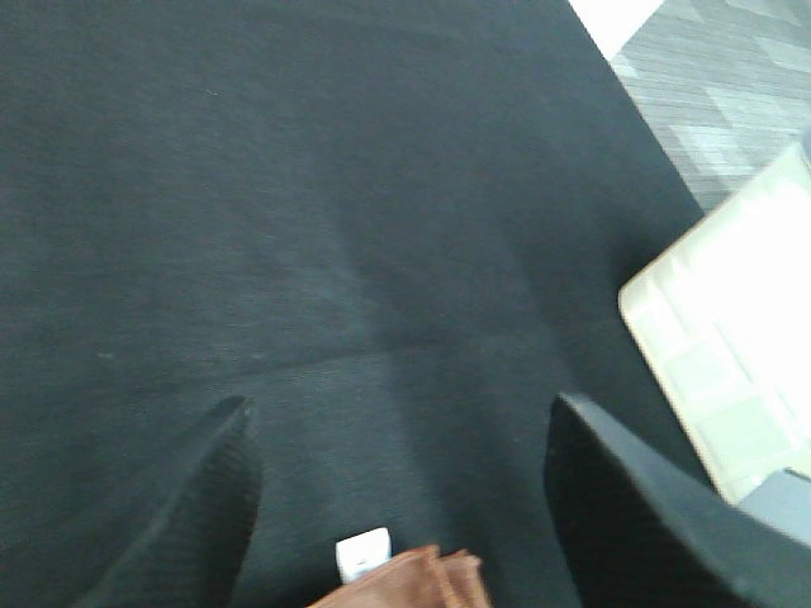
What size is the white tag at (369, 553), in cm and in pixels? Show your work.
True size ≈ 3.0 cm
Edge pixels: (338, 564), (391, 546)
Size in the image = √((391 - 338)² + (564 - 546)²) = 56 px
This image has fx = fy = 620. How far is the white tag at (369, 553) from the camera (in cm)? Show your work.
Depth = focal length · true size / size in the image = 620 · 3.0 / 56 = 33.2 cm
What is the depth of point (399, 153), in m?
0.502
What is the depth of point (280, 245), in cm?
40.4
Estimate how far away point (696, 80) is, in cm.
245.1
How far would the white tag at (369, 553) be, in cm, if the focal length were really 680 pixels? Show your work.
Depth = focal length · true size / size in the image = 680 · 3.0 / 56 = 36.4 cm
